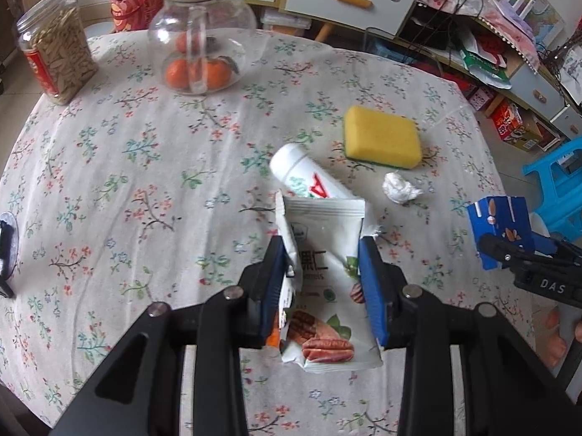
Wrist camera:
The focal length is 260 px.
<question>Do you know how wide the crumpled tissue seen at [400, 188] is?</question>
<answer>3.8 centimeters</answer>
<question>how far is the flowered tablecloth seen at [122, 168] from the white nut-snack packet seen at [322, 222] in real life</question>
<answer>21.5 centimeters</answer>
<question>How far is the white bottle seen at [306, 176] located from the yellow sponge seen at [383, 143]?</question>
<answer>10.0 centimeters</answer>
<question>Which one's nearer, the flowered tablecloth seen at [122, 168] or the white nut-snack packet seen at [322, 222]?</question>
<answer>the white nut-snack packet</answer>
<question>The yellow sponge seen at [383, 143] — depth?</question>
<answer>26.8 centimeters</answer>
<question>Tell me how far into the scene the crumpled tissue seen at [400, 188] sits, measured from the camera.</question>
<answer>26.4 centimeters</answer>
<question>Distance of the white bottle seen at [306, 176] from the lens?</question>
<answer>21.9 centimeters</answer>
